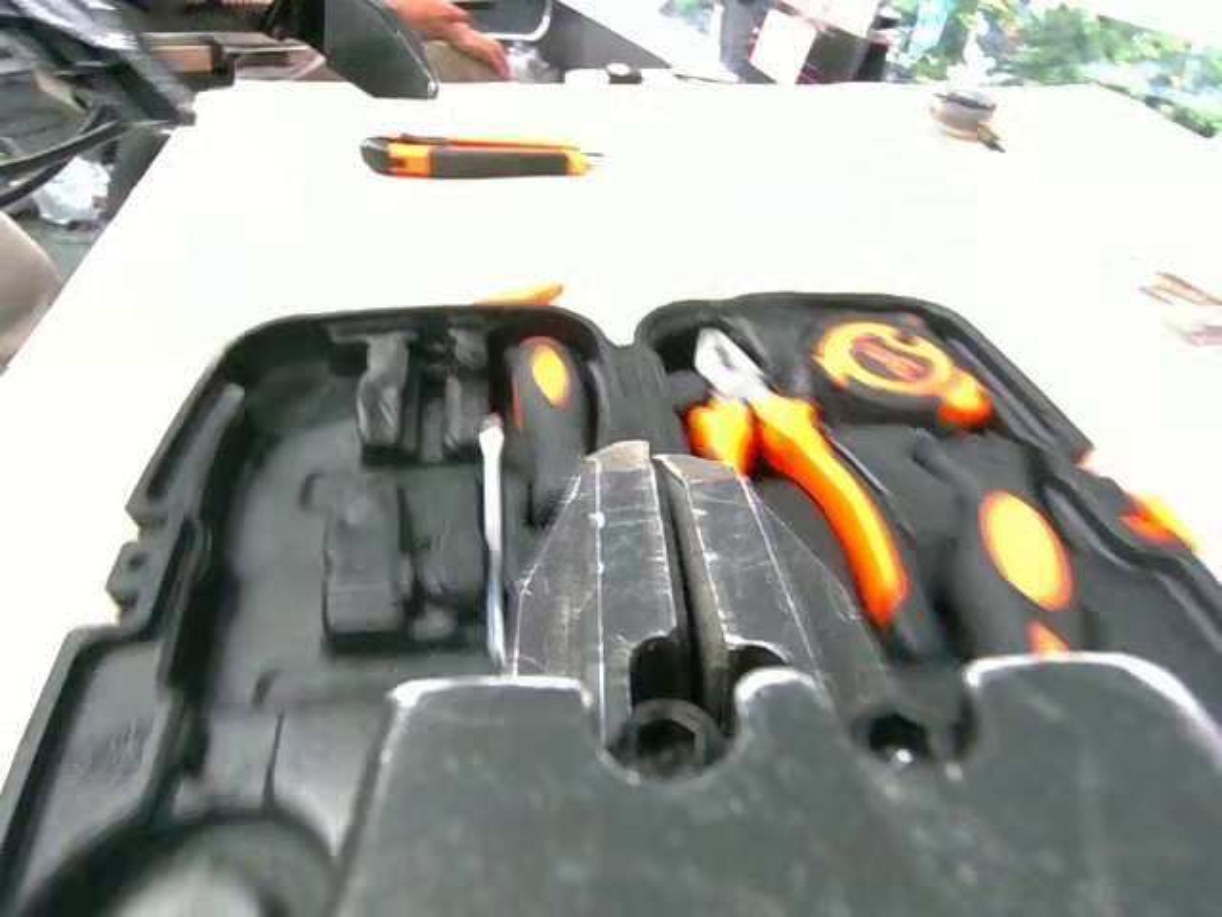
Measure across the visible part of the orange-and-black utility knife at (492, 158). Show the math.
Real size ≈ 13.8 cm
Endpoints: (361, 154), (588, 162)
Apparent size = √((588 − 361)² + (162 − 154)²) = 227 px
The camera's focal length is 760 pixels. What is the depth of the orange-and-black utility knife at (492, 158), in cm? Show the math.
Depth = focal length × real size / apparent size = 760 × 13.8 / 227 = 46.2 cm
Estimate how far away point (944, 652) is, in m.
0.19
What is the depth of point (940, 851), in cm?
4.2
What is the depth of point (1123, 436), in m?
0.30
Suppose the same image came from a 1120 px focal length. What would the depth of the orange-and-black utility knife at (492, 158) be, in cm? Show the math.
Depth = focal length × real size / apparent size = 1120 × 13.8 / 227 = 68.1 cm
